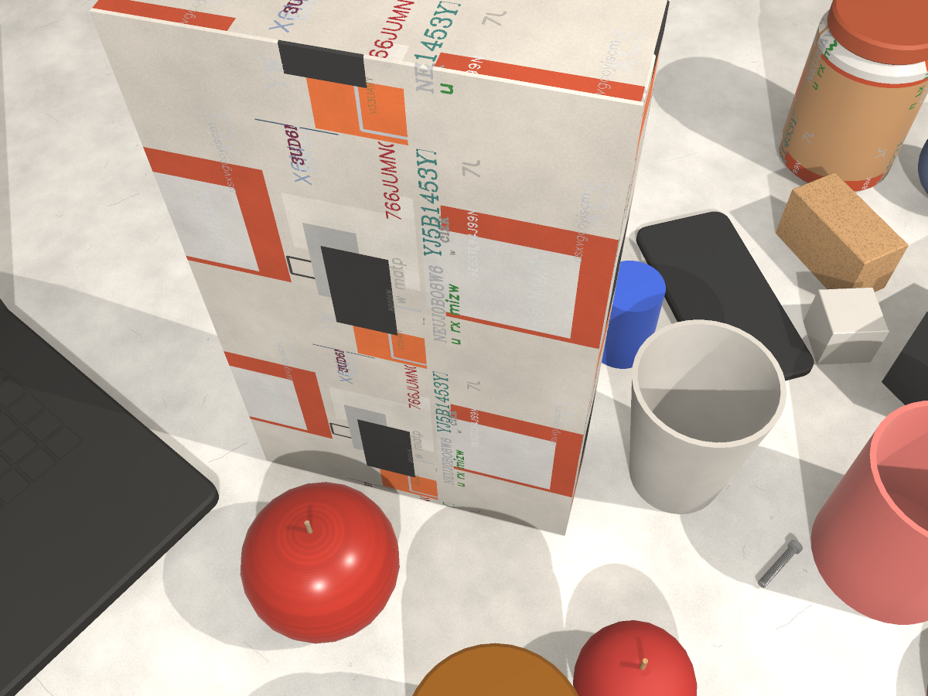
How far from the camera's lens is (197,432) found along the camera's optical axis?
1.927ft

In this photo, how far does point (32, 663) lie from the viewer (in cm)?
49.5

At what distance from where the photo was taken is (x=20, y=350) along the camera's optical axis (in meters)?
0.611

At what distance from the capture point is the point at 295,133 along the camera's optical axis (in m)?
0.334

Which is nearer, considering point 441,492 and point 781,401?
point 781,401

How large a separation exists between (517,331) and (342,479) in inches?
8.48

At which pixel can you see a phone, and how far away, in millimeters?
(721, 284), 639 millimeters

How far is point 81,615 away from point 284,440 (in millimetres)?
143

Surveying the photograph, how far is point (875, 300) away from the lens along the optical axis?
0.595 meters

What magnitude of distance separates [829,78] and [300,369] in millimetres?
414

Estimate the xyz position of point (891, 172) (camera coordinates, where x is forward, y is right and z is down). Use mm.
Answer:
(710, 325, -134)

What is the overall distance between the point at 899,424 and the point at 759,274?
7.23 inches

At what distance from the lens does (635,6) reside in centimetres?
30.9

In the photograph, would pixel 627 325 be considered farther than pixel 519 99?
Yes

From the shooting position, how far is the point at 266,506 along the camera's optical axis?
489 mm

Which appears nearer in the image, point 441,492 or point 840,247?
point 441,492

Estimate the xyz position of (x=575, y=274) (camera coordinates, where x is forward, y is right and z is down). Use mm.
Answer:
(353, 42, -28)

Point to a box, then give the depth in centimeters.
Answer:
(403, 222), 35.7 centimeters

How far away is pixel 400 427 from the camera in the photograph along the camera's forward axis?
491 mm
